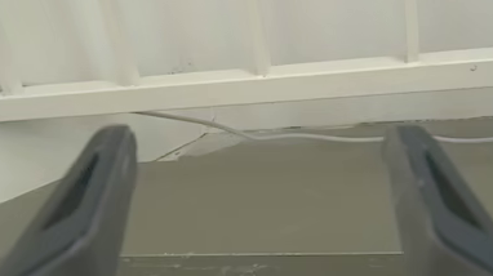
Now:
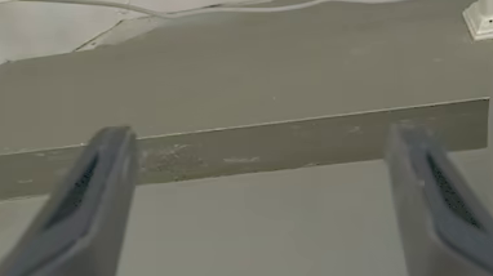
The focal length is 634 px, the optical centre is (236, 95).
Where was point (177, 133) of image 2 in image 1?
[258, 254]
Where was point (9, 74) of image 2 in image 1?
hidden
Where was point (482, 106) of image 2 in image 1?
out of view
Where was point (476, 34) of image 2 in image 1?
out of view
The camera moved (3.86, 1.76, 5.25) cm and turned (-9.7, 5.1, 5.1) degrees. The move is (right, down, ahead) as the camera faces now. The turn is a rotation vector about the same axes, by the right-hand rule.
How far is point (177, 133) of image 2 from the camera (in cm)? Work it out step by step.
Match in image 1: (258, 254)
Lens distortion: small
Corrected for the turn = (258, 254) rotated by (9.7, -5.1, -5.1) degrees = (211, 144)
Shift in x = 211 - 177 = 34 px
Pixels from centre = 211 - 236 = -25 px
Depth = (focal length * move right - pixels from centre * move ahead) / shift = (634 * 3.86 - (-25) * 5.25) / 34 = (2447.24 - (-131.25)) / 34 = 2578.49 / 34 = 75.8 cm
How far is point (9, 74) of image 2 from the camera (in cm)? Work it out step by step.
Match in image 1: hidden, so can't triangulate
Depth by eye: about 98.4 cm
